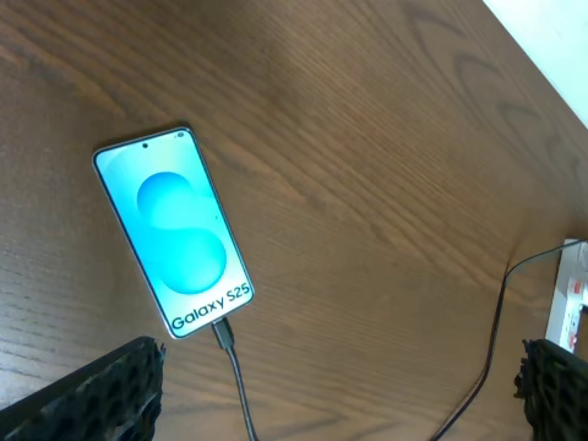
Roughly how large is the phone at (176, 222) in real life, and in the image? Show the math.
Physical size: about 14.4 cm
Edges: (138, 138), (219, 317)
Size in pixels = sqrt((219 - 138)^2 + (317 - 138)^2) = 196 px
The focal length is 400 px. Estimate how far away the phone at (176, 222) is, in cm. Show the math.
Distance = focal length * physical size / size in pixels = 400 * 14.4 / 196 = 29.4 cm
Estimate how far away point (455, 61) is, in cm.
48.6
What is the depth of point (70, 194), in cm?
25.8
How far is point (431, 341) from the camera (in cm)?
47.3
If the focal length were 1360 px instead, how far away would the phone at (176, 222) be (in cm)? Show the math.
Distance = focal length * physical size / size in pixels = 1360 * 14.4 / 196 = 99.9 cm
